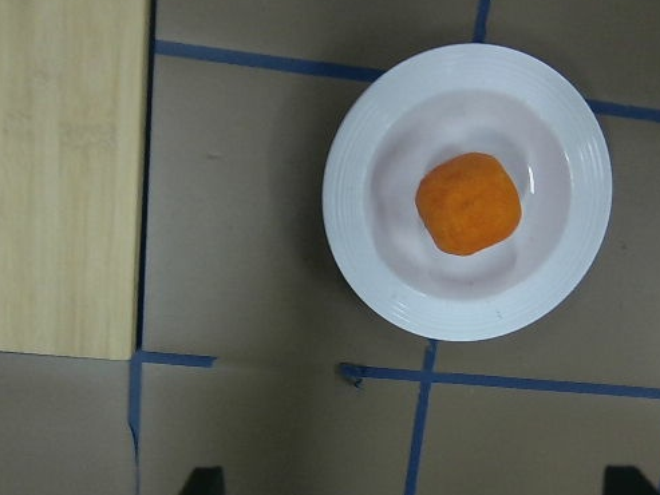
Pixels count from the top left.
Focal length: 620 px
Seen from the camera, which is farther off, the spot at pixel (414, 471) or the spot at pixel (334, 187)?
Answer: The spot at pixel (414, 471).
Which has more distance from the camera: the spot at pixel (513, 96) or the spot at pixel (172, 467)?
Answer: The spot at pixel (172, 467).
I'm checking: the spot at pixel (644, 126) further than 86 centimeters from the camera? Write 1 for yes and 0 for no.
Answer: 0
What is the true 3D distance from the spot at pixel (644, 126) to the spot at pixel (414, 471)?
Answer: 35.1 centimeters.
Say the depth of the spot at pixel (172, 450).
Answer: 52.6 centimeters.
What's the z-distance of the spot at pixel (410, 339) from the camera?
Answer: 51.8 centimeters.
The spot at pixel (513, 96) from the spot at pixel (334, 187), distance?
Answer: 14.7 centimeters.
